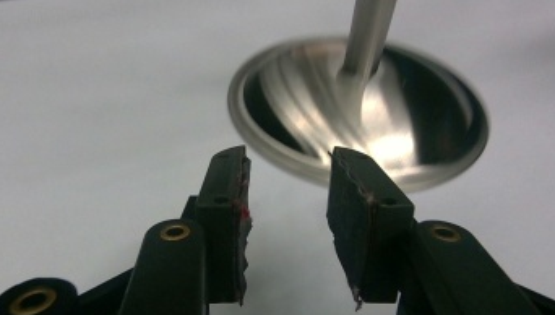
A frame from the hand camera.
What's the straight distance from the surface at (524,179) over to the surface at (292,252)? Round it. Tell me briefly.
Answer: Looks like 12 centimeters.
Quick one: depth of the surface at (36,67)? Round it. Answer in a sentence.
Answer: It's 23 centimeters away.
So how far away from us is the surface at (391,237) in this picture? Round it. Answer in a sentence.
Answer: The surface at (391,237) sits about 8 centimeters away.
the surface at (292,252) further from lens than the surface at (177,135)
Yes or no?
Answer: No.
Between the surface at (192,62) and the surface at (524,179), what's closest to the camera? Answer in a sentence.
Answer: The surface at (524,179) is nearer.
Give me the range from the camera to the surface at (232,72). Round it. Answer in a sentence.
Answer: The depth is 23 centimeters.
